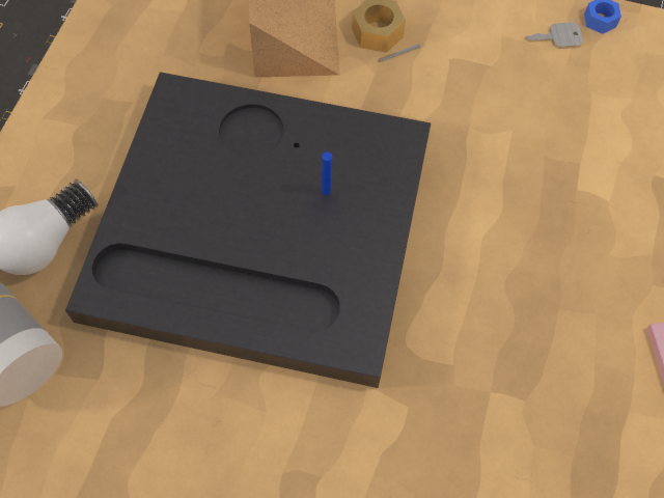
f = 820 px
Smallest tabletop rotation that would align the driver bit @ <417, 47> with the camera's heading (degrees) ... 63
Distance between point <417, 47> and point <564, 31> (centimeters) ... 12.7
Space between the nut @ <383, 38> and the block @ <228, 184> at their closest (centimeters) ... 7.8
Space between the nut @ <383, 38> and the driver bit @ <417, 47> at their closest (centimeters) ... 0.4
